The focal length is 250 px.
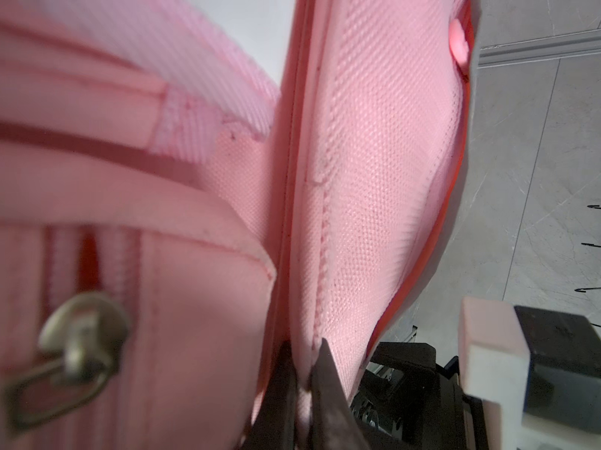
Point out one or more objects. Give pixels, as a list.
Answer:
- dull metal zip ring [73,351]

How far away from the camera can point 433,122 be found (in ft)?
0.326

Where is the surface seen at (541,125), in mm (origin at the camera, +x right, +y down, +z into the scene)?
(593, -230, 598)

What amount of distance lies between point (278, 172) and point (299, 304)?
3.6cm

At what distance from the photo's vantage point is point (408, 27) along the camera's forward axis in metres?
0.072

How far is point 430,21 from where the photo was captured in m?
0.080

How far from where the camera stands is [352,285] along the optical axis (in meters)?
0.095

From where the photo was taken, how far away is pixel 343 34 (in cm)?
5.3

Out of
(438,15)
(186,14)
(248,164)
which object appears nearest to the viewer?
(186,14)

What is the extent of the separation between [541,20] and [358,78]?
79.1cm

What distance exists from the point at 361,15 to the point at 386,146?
0.035m

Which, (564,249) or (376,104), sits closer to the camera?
(376,104)

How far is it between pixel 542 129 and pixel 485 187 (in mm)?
169

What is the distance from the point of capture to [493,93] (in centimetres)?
65.7

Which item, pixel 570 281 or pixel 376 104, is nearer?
pixel 376 104

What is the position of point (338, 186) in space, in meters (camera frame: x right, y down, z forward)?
(0.010, -0.010, 0.066)

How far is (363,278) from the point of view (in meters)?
0.099

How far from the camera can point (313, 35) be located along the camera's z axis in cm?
5.4
